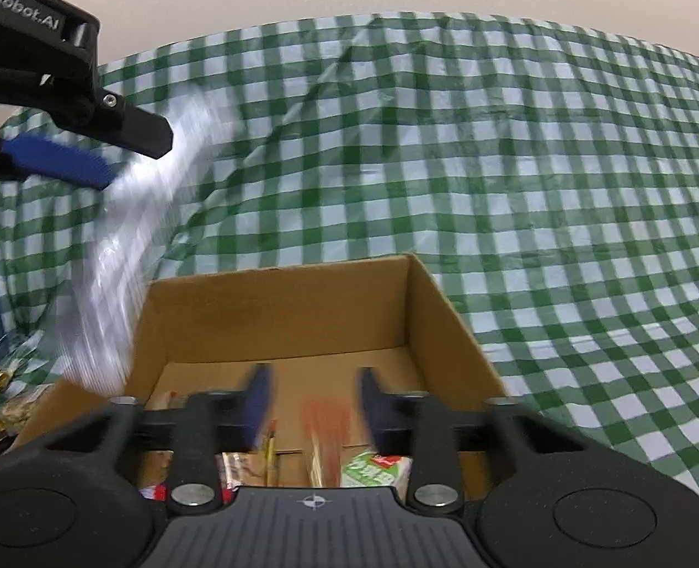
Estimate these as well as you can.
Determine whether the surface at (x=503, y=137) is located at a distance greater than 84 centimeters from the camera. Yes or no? No
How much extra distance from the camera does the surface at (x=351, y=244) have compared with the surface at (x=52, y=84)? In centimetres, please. Approx. 45.2 centimeters
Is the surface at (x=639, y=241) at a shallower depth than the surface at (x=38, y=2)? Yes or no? No
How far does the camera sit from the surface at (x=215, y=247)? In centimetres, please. Approx. 55.9 centimeters
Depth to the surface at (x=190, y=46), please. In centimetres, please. Approx. 55.4 centimeters
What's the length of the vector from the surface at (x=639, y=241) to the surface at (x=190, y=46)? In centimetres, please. Approx. 77.4 centimeters
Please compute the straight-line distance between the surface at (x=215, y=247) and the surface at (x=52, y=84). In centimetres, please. Approx. 47.5 centimeters
